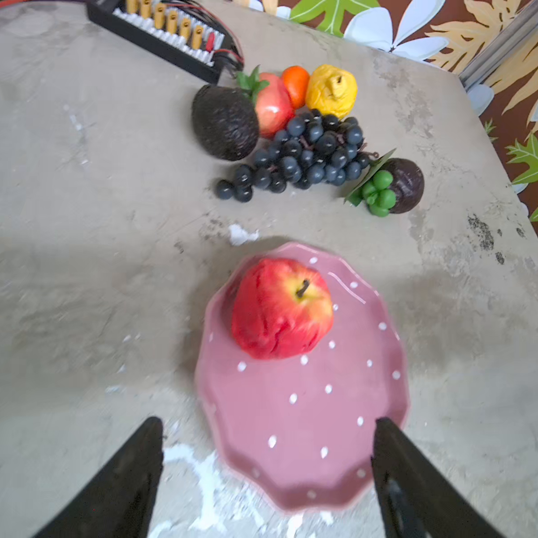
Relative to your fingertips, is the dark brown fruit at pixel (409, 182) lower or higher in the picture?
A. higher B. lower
A. higher
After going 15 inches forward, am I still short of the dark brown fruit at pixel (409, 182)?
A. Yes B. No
B. No
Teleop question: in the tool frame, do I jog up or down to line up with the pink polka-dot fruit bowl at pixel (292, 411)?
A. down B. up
A. down
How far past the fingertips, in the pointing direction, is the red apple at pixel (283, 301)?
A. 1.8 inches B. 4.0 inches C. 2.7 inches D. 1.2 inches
B. 4.0 inches
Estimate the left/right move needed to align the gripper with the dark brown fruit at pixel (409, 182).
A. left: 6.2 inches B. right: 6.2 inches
B. right: 6.2 inches
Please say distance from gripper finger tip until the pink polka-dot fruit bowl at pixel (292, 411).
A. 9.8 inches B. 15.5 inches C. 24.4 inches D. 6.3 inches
D. 6.3 inches
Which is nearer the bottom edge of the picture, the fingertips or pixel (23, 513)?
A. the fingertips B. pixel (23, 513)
B. pixel (23, 513)
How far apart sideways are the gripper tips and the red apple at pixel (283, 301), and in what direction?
Right: 0.4 inches
